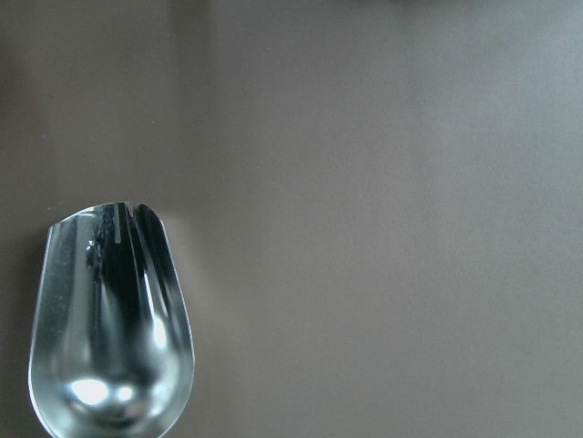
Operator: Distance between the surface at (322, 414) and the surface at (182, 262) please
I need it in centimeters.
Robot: 14.3 centimetres
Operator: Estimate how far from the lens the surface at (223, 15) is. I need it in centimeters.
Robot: 27.2 centimetres
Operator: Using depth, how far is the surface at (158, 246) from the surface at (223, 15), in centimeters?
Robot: 15.4 centimetres
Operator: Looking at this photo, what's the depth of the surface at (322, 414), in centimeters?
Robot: 29.3 centimetres
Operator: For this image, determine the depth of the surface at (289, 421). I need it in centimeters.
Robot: 29.3 centimetres
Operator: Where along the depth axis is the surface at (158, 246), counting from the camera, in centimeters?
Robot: 26.8 centimetres
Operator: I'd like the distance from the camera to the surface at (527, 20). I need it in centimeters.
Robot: 27.8 centimetres
